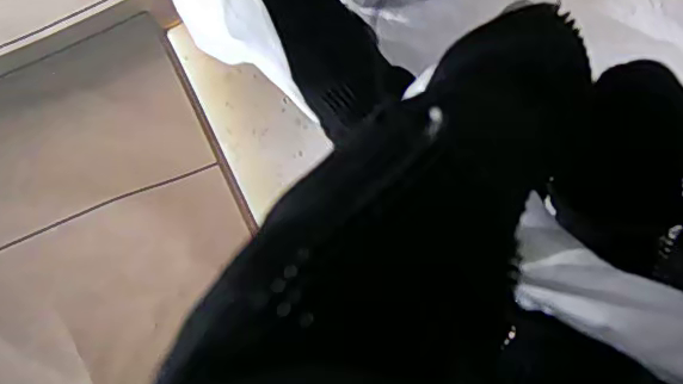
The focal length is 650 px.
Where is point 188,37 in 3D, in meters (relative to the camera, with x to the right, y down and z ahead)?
(-0.176, -0.187, 0.840)

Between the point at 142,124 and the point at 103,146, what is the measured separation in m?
0.045

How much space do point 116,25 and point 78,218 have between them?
0.259 m

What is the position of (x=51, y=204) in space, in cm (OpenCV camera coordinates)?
(-27.8, 1.1, 73.0)

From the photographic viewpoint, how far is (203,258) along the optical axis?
2.201 ft

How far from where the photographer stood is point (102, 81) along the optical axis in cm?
81.5

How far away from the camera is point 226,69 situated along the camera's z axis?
810 millimetres

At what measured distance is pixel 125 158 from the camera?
29.66 inches

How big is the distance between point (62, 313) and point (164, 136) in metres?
0.207

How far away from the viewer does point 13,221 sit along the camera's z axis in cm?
72.4

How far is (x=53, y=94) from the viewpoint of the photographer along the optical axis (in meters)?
0.812

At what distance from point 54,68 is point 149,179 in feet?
0.680

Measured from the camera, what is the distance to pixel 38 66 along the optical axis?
838mm

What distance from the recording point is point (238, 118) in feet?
2.529

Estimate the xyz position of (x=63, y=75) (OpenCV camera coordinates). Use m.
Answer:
(-0.304, -0.134, 0.825)

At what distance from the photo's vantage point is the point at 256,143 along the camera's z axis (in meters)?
0.750
